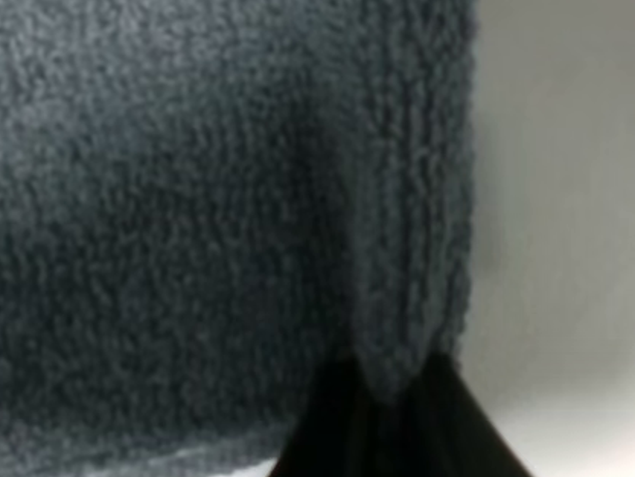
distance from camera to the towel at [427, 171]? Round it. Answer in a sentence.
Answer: In this image, the depth of the towel at [427, 171] is roughly 11 centimeters.
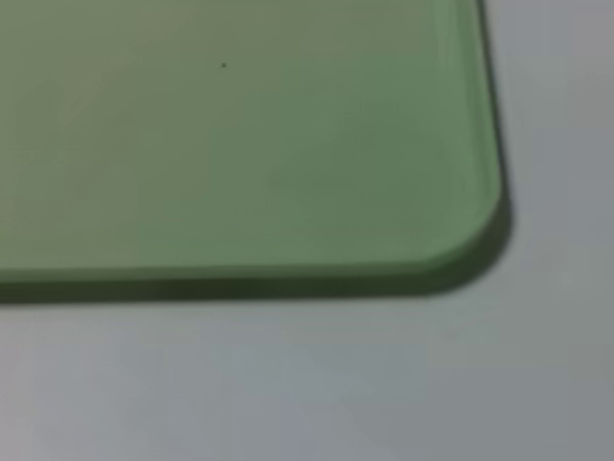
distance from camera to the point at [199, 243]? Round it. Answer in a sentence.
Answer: In this image, the depth of the point at [199, 243] is roughly 43 centimeters.
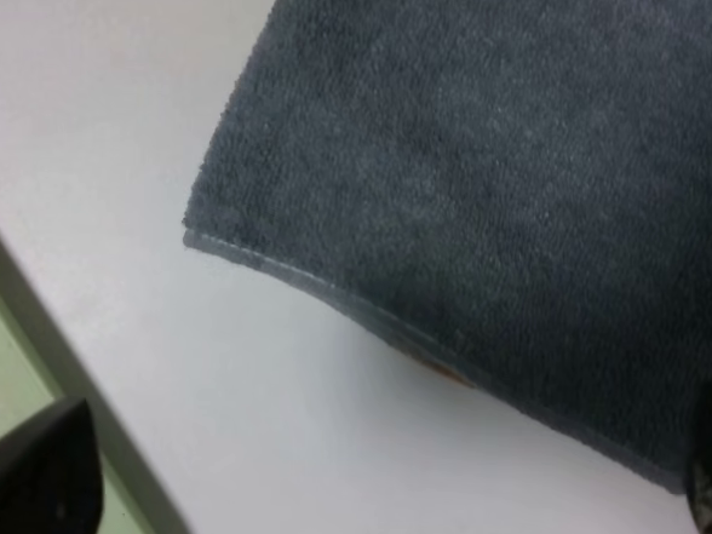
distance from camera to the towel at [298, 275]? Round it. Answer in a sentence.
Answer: In this image, the depth of the towel at [298, 275] is roughly 22 centimeters.
